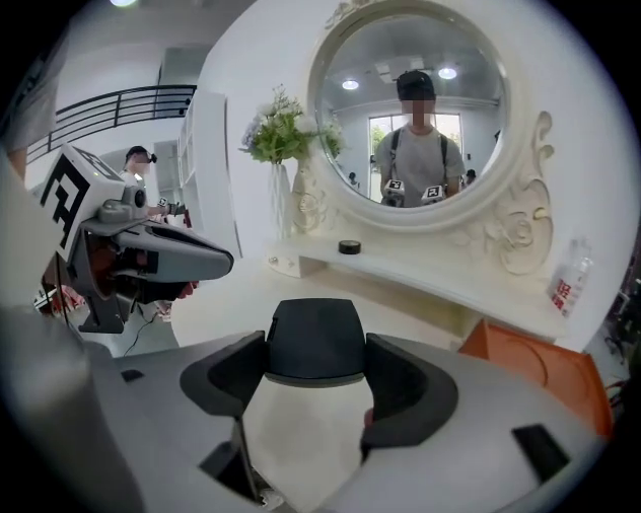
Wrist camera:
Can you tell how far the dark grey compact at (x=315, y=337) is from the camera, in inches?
4.1 in
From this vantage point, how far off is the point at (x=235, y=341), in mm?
82 mm
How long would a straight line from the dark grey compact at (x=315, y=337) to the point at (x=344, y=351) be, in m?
0.023 m
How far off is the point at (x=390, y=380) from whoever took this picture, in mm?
71 mm
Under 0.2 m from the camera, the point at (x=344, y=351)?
yes
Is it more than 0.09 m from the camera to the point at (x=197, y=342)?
yes
